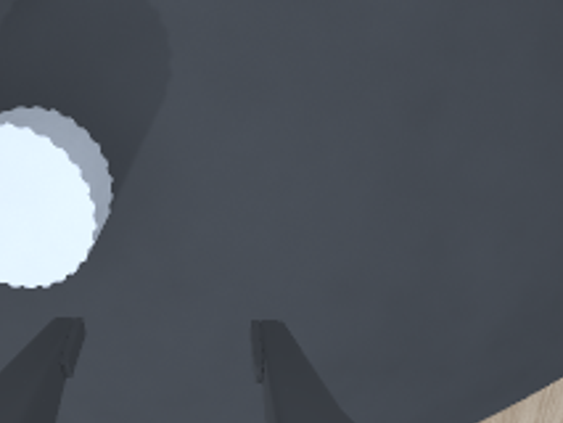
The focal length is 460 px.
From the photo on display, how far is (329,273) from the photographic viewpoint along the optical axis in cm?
14.7

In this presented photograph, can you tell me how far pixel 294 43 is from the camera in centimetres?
11.7

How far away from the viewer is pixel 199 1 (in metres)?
0.109

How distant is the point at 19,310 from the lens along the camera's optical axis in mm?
142

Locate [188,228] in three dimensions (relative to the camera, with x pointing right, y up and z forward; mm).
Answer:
(-28, -5, 136)

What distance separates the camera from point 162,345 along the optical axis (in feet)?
0.504

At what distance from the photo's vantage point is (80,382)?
158 millimetres

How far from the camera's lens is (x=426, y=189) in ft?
0.453

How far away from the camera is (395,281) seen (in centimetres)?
15.1

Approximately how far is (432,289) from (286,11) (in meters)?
0.102

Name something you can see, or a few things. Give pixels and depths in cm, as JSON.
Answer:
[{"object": "cap", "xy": [25, 196], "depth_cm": 10.6}]

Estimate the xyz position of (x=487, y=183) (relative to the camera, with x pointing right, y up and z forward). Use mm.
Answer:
(66, 10, 139)
